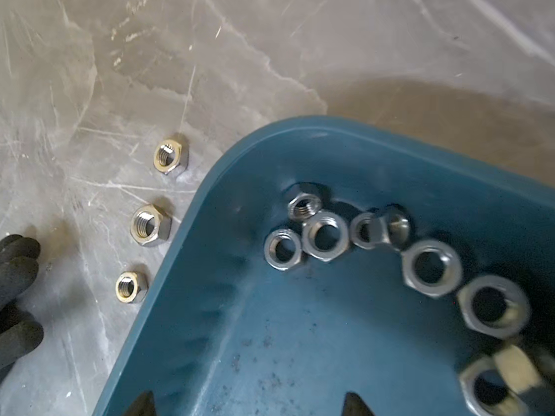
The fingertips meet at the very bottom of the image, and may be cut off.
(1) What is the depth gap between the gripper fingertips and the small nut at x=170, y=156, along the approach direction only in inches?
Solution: 6.6 inches.
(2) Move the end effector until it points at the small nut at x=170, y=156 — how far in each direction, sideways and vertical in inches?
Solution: 2.0 inches to the left and 0.7 inches up.
